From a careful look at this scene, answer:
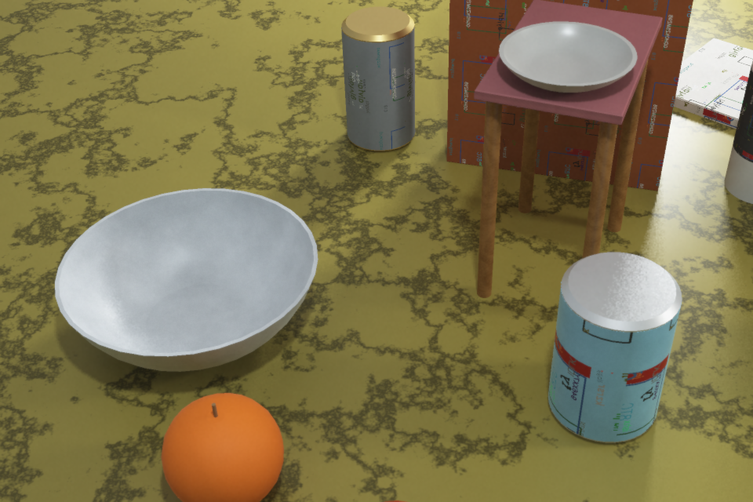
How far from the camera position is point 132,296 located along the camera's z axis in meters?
0.769

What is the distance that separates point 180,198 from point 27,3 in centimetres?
57.4

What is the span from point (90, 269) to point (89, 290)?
1.8 centimetres

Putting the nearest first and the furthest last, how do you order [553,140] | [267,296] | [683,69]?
1. [267,296]
2. [553,140]
3. [683,69]

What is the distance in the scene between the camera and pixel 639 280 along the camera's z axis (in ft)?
2.017

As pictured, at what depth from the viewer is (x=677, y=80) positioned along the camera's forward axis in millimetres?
804

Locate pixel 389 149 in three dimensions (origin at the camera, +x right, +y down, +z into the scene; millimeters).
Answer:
(12, -96, 931)

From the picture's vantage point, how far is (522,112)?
34.03 inches

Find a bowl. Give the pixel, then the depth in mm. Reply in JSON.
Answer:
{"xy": [187, 278], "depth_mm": 791}

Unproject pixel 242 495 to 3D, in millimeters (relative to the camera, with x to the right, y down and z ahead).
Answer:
(-80, 146, 585)

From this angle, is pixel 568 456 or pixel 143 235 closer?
pixel 568 456

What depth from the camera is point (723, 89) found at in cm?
98.8

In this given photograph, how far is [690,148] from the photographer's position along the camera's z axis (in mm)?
926

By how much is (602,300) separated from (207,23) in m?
0.721

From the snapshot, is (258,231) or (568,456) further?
(258,231)

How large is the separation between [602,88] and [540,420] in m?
0.228

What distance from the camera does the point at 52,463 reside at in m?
0.655

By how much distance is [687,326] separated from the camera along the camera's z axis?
739 mm
